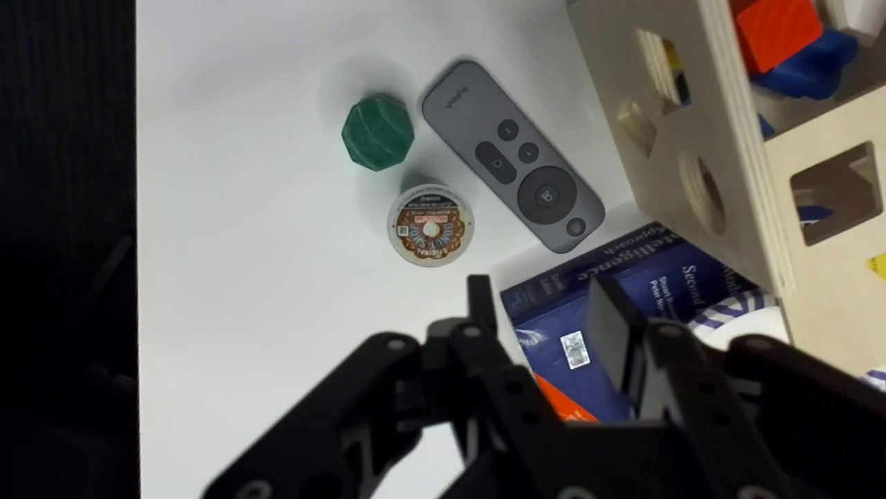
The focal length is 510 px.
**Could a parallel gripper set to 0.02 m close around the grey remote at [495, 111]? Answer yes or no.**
no

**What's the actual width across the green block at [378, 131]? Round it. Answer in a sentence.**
The estimated width of the green block at [378, 131] is 0.04 m.

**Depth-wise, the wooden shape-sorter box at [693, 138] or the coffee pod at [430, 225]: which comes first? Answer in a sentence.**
From the camera's viewpoint, the closer of the wooden shape-sorter box at [693, 138] and the coffee pod at [430, 225] is the wooden shape-sorter box.

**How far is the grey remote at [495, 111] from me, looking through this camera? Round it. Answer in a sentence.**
The estimated depth of the grey remote at [495, 111] from the camera is 0.31 m.

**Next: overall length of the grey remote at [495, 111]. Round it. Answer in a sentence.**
At full length, the grey remote at [495, 111] measures close to 0.14 m.

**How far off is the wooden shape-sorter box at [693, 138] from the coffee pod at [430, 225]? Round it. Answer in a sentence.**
Going straight from the coffee pod at [430, 225] to the wooden shape-sorter box at [693, 138] covers 0.14 m.

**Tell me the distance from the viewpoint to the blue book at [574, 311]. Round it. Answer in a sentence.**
The depth at the blue book at [574, 311] is 0.32 m.

